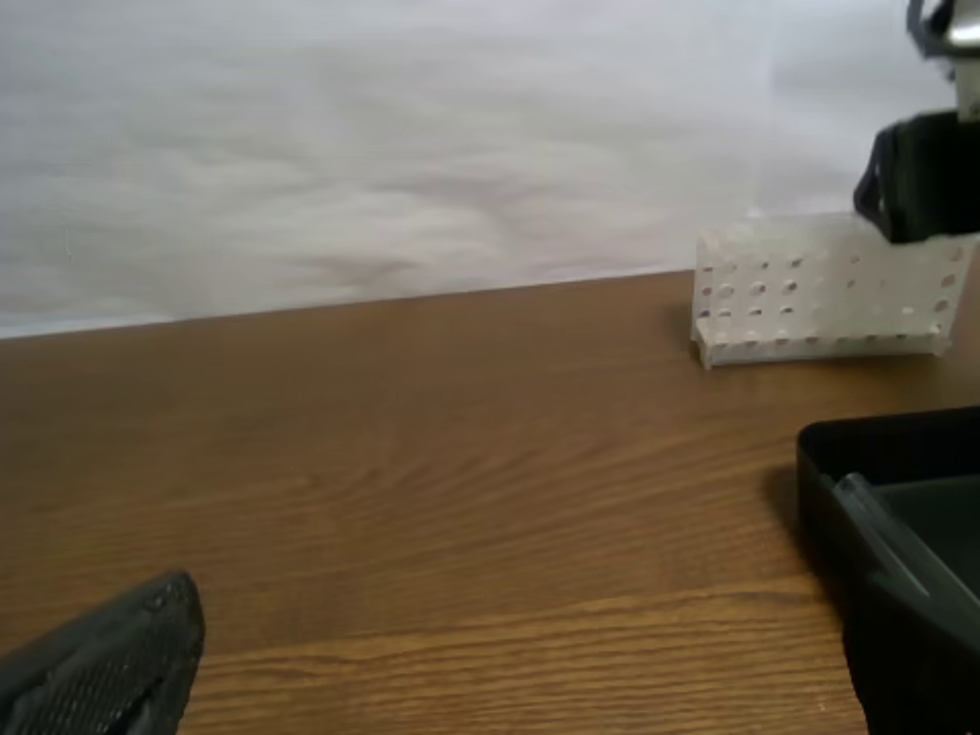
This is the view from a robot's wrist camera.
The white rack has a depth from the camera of 18.3 inches.
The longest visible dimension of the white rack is 7.4 inches.
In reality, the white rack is 4.0 inches wide.
